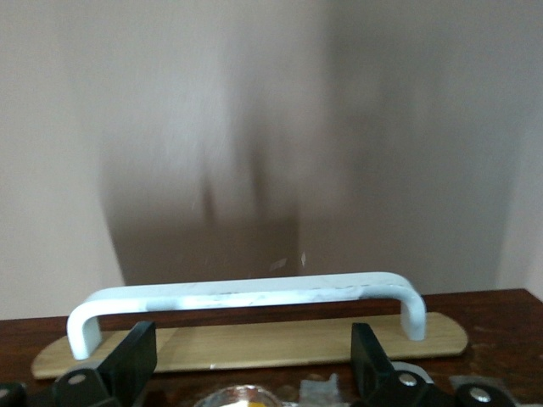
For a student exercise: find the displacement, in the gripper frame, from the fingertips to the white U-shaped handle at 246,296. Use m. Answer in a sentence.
Move the gripper 0.002 metres left, 0.025 metres up and 0.020 metres back.
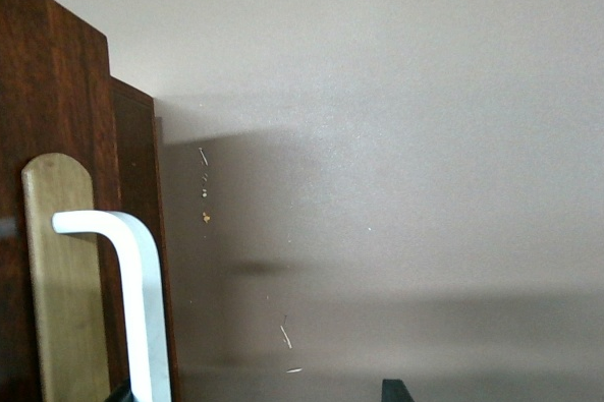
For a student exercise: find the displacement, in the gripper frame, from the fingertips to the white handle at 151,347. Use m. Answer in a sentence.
Move the gripper 0.037 metres left, 0.028 metres up and 0.029 metres back.
